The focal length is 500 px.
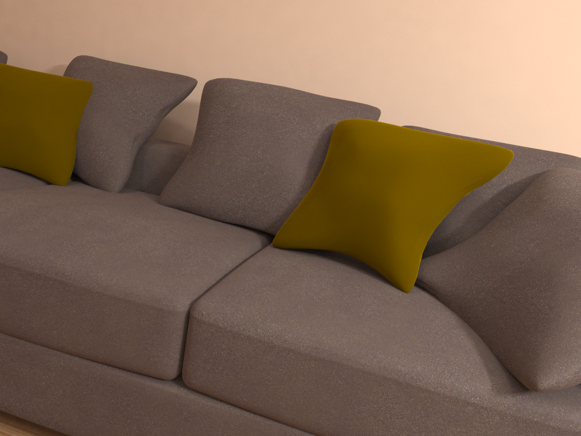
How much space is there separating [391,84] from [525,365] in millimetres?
1634

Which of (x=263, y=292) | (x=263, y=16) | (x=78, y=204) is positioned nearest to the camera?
(x=263, y=292)

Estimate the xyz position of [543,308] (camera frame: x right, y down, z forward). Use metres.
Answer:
(0.57, 0.21, 1.14)

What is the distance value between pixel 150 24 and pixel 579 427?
2.54 meters

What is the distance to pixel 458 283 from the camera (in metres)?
1.41

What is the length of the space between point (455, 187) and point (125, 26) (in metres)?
2.03

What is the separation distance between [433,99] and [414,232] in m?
1.09

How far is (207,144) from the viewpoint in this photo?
1997mm

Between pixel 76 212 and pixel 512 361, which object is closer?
pixel 512 361

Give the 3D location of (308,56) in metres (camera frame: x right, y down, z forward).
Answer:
(0.09, -0.79, 2.48)

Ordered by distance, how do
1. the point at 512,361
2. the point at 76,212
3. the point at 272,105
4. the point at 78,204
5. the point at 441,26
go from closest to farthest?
1. the point at 512,361
2. the point at 76,212
3. the point at 78,204
4. the point at 272,105
5. the point at 441,26

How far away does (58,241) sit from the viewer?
4.65 feet

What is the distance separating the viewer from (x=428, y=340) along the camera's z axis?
122 cm

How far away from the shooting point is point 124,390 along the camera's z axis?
133 cm

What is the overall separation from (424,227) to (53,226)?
112 cm

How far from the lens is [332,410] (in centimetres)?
118

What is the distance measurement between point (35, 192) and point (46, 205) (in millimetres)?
245

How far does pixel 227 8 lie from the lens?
253cm

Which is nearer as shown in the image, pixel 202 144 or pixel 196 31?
pixel 202 144

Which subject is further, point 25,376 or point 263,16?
point 263,16

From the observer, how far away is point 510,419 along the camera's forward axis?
108 centimetres

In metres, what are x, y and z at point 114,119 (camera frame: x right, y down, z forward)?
(-0.76, -0.43, 2.19)

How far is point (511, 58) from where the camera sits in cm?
226
